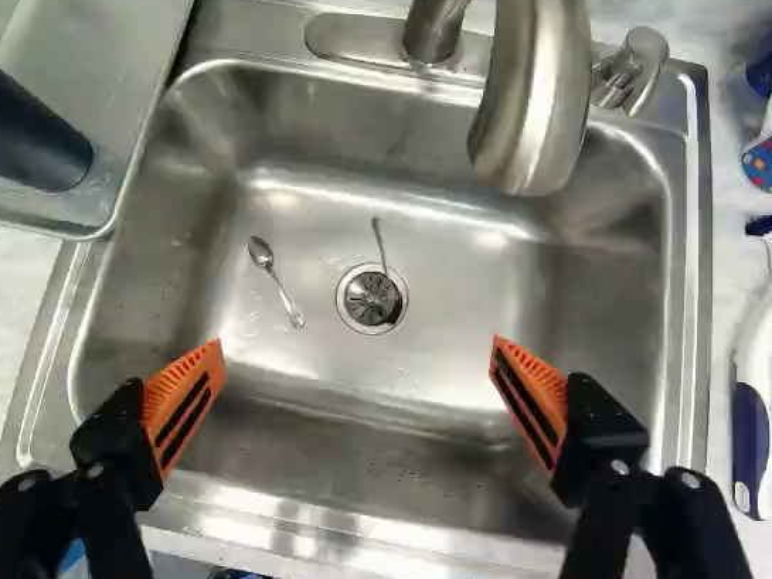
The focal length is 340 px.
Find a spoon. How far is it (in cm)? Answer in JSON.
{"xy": [261, 254], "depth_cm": 53.0}
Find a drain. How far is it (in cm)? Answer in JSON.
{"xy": [371, 296], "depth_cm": 53.7}
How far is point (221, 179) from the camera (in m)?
0.496
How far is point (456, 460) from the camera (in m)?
0.432
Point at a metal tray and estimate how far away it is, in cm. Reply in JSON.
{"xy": [81, 17], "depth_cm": 36.9}
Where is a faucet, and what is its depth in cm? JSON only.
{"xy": [526, 138], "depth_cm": 14.9}
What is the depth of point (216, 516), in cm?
28.0
